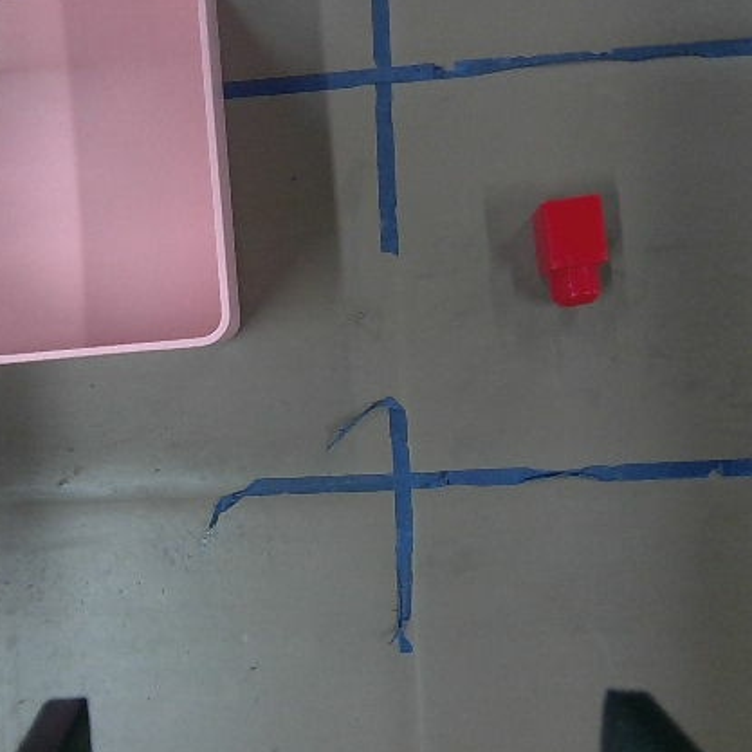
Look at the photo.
end effector line-up move for the red block	14.4 cm to the right and 12.6 cm up
gripper advance to level with the red block	30.8 cm
